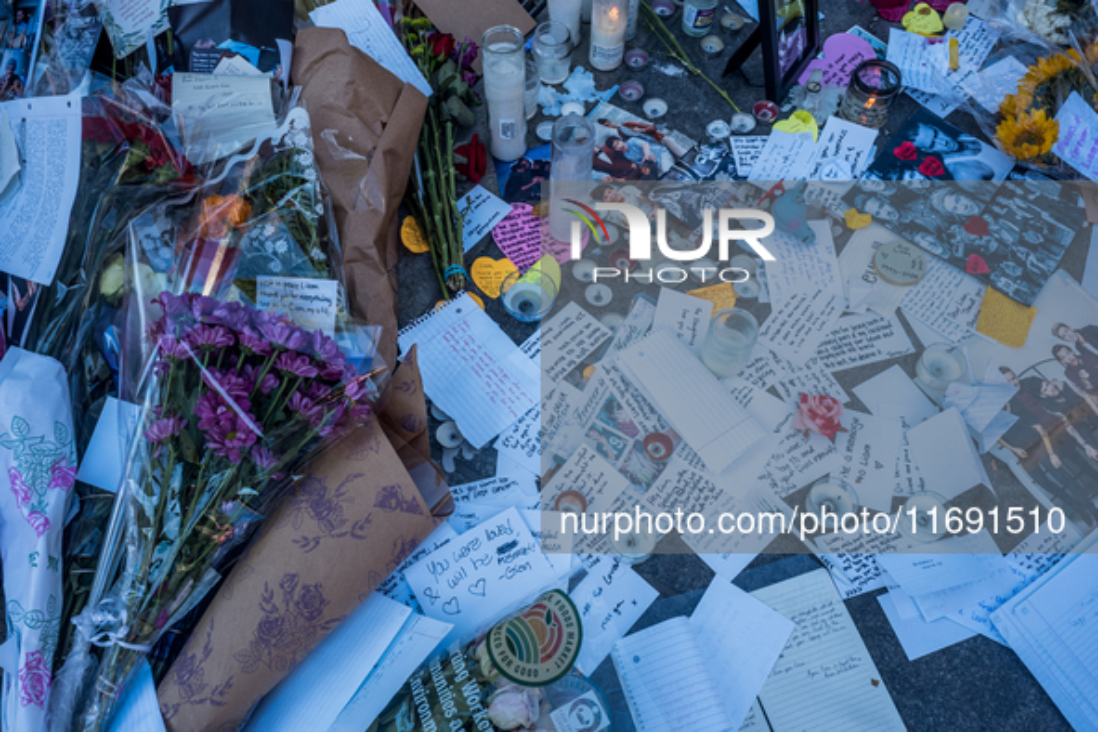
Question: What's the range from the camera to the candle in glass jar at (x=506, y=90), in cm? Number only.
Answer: 100.4

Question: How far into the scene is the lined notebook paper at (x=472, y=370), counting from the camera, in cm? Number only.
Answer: 96.1

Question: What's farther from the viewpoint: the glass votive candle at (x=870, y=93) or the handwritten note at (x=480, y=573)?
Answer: glass votive candle

